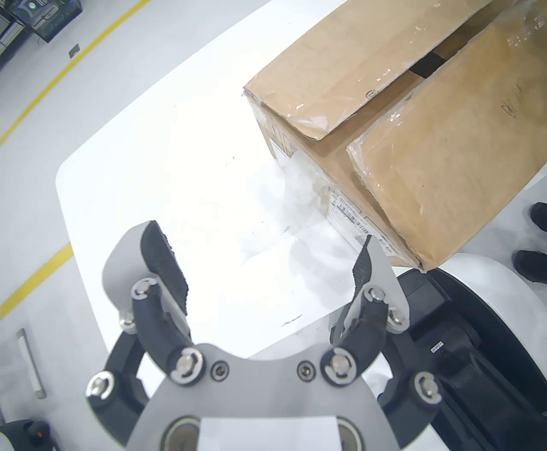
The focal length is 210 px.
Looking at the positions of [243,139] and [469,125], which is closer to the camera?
[469,125]

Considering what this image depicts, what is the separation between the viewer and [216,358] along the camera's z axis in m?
0.061

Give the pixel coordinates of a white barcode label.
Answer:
(351,215)

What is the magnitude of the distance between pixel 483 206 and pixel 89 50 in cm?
241.5

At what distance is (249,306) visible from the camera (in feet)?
1.124

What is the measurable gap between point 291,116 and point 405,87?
105 millimetres

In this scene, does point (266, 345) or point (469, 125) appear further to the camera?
point (266, 345)

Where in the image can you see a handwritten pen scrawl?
(508, 102)

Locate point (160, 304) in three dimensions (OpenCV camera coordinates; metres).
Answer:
(-0.039, 0.029, 0.074)

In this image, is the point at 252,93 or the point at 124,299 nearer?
the point at 124,299

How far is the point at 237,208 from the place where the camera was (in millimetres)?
368

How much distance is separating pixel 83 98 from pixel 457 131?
2.078 meters

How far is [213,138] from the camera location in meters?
0.397

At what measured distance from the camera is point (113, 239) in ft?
1.369

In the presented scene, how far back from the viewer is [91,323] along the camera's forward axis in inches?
44.04

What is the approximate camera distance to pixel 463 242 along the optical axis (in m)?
0.149

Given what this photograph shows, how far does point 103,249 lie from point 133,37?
177.2cm

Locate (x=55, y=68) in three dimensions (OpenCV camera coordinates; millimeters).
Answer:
(-1747, -1318, 1483)

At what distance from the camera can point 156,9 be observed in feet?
4.371
